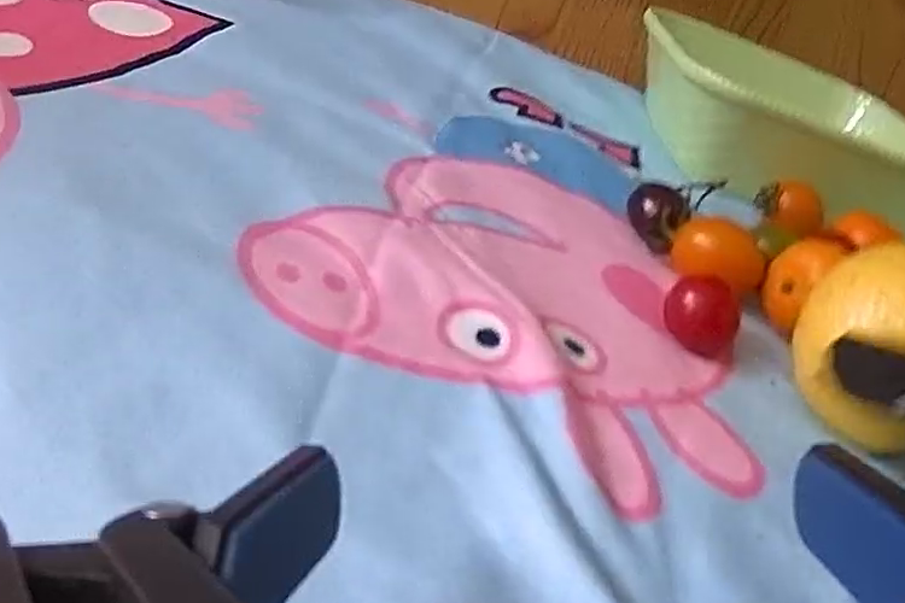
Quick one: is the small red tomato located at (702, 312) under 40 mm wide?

Yes.

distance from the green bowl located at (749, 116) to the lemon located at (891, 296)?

About 168 mm.

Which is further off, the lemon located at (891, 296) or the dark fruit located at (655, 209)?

The dark fruit.

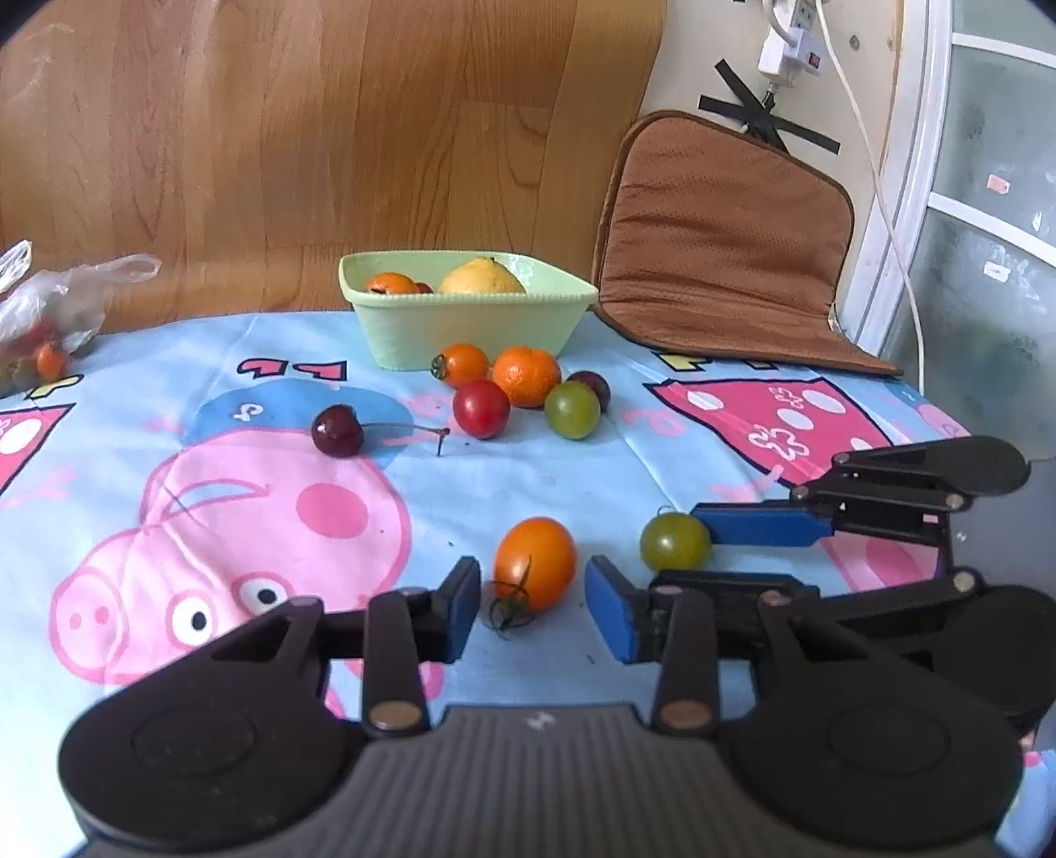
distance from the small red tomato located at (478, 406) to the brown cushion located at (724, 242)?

About 416 mm.

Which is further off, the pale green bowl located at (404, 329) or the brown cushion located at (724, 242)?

The brown cushion.

